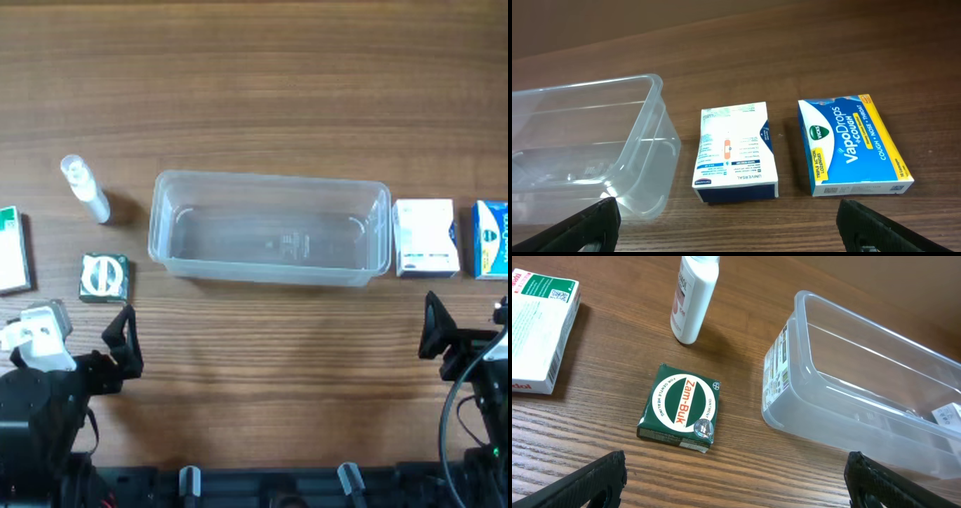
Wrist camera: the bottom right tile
Needed: the hand-frame displacement taking the fingertips to the white-and-green box @ <541, 326>. Use millimetres. Roughly is fine.
Answer: The end effector reaches the white-and-green box @ <541, 326> with its fingertips after moving 163 millimetres to the left, 31 millimetres up and 119 millimetres forward.
Which way is the green Zam-Buk box @ <681, 408> from the gripper, left or right?
Answer: For alignment with the green Zam-Buk box @ <681, 408>, the direction of travel is left.
what depth is the green Zam-Buk box @ <681, 408> at
Use millimetres. Roughly is fine.
Answer: The camera depth at the green Zam-Buk box @ <681, 408> is 195 millimetres.
